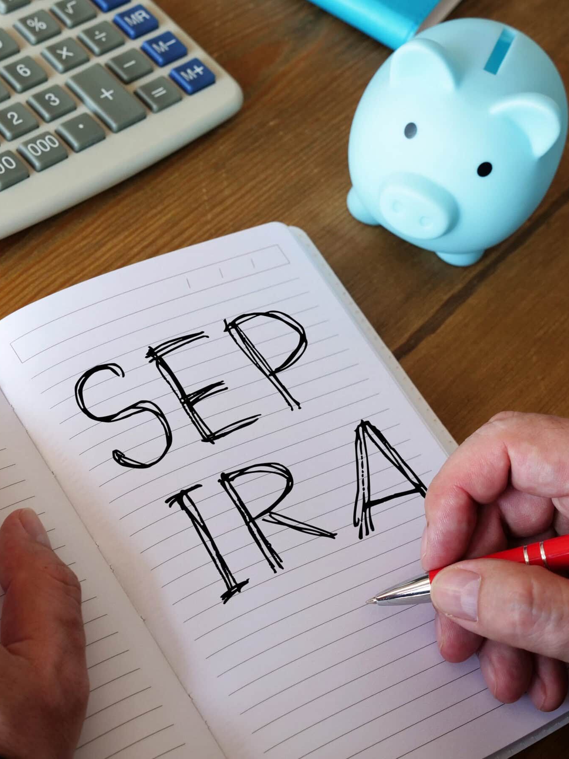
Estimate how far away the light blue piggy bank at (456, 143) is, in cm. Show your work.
Edge pixels: (456, 19), (456, 265)
Real size ≈ 9.2 cm
Apparent size = 265 - 19 = 246 px
Focal length ≈ 1580 px
Distance = focal length · real size / apparent size = 1580 · 9.2 / 246 = 59.1 cm
